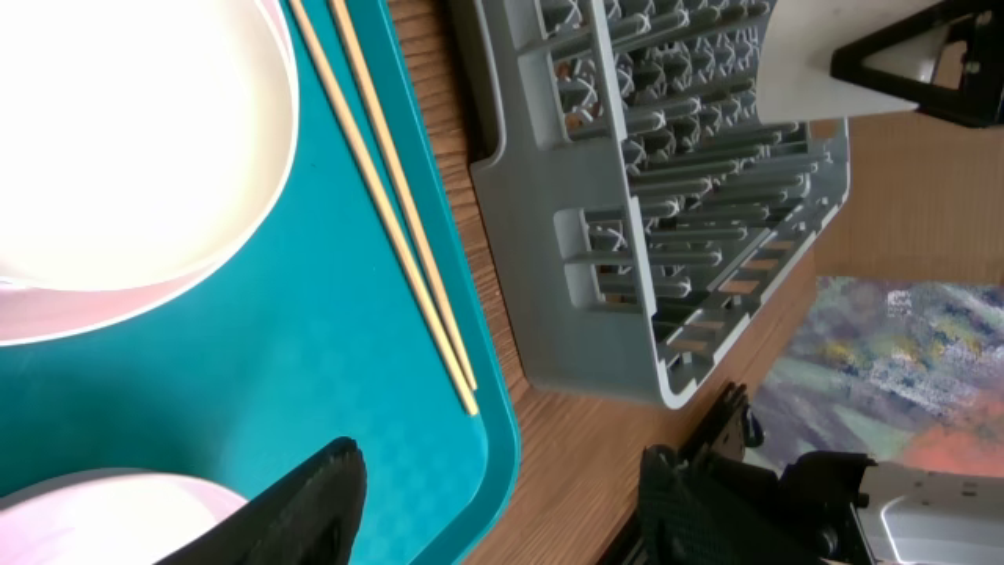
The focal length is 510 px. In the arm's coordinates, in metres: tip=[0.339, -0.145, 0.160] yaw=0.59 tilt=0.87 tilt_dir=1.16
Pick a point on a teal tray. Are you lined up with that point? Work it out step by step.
Teal tray: at (284, 361)
Going straight down, the gripper lands at: (222, 352)
Error right in the picture ≈ 0.026 m
Error up in the picture ≈ -0.006 m
Picture right, in the arm's axes = (cos(yaw), sin(yaw)) = (cos(0.59), sin(0.59)) = (0.831, 0.556)
Picture up, in the arm's axes = (-sin(yaw), cos(yaw)) = (-0.556, 0.831)
Move = error right × picture right + error up × picture up = 0.026 × (0.831, 0.556) + (-0.006) × (-0.556, 0.831) = (0.025, 0.009) m
New position = tip + move = (0.339, -0.145) + (0.025, 0.009) = (0.364, -0.136) m
Distance to move = √(0.025² + 0.009²) = 0.027 m
Lined up (within 0.02 m)? 0.027 ≥ 0.02, so no
